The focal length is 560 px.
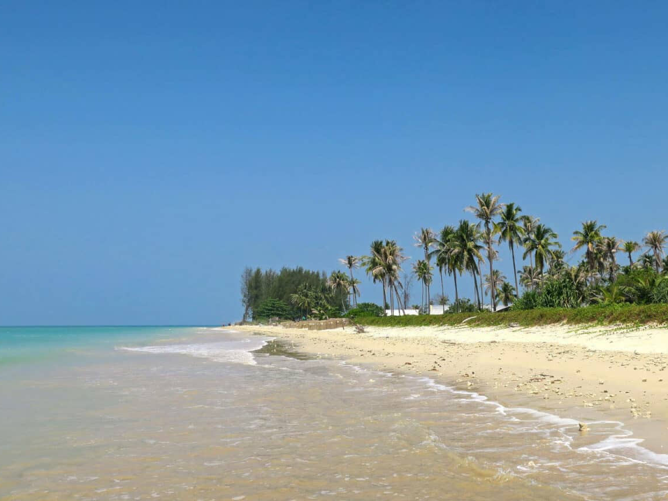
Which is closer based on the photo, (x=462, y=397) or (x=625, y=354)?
(x=462, y=397)

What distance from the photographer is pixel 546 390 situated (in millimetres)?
11460

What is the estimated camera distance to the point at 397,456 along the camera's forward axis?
22.6 ft

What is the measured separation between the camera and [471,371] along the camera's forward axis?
1605cm

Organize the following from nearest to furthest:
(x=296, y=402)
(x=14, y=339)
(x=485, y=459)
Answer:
(x=485, y=459) < (x=296, y=402) < (x=14, y=339)

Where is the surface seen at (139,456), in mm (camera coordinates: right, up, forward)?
(-2600, -2760, 7642)

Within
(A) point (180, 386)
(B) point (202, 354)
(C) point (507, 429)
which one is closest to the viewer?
(C) point (507, 429)

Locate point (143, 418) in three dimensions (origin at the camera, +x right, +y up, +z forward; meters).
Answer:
(-3.52, -3.13, 10.55)

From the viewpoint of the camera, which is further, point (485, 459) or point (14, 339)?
point (14, 339)

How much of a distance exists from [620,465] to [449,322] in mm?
46033

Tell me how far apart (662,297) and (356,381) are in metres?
25.2

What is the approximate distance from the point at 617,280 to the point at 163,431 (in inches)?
1421

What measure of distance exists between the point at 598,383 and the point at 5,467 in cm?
1083

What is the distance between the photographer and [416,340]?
119 ft

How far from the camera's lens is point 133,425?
988 centimetres

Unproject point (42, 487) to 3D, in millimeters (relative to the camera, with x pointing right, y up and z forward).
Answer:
(-3229, -2641, 6389)

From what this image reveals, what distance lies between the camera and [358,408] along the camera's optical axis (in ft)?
35.1

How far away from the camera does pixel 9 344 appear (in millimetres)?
55442

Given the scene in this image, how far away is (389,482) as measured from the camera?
5.87m

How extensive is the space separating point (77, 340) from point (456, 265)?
42.9 metres

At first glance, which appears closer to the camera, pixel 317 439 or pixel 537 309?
pixel 317 439

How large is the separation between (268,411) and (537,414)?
4972 millimetres

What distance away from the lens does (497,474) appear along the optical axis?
230 inches
